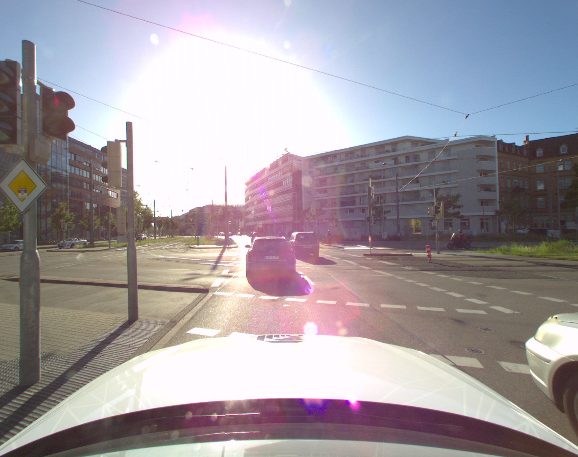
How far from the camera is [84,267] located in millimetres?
14806

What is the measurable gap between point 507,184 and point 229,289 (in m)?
67.6

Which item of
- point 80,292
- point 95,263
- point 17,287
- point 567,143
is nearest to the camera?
point 80,292

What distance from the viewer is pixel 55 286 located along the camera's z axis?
8.91 m

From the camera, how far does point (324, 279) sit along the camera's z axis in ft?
30.7

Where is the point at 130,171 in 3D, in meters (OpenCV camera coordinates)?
(-2.88, -1.01, 4.98)

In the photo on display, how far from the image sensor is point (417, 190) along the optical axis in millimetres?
61750

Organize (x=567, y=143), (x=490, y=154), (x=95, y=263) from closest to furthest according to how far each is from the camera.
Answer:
(x=95, y=263) → (x=490, y=154) → (x=567, y=143)

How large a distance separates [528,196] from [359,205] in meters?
34.0

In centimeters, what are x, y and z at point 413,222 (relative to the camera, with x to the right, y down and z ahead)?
(2999, -137, 6983)

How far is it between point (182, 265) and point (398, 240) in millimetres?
31282

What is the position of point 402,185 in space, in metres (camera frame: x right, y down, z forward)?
(24.65, -9.15, 62.78)

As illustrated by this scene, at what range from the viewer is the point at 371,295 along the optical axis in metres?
6.97

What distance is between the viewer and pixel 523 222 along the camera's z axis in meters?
60.2

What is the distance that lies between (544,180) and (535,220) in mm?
8408

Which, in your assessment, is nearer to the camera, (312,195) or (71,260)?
(71,260)

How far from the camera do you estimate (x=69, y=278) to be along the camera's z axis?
1008 centimetres

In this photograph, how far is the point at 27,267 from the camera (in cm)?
1527

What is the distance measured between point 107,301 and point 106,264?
1163 centimetres

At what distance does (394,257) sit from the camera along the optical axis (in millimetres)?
17236

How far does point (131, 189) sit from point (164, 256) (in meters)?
18.5

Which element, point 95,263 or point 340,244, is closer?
point 95,263

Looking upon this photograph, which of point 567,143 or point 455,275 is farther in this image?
point 567,143
